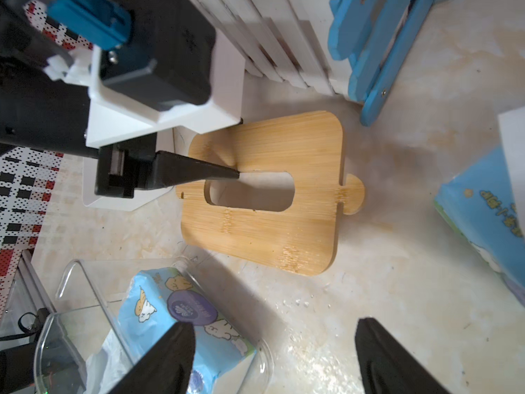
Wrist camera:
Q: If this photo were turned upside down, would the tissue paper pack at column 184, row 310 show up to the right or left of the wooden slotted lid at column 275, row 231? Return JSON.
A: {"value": "right"}
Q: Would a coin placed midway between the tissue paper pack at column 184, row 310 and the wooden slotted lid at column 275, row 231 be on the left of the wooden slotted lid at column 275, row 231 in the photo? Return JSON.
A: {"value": "yes"}
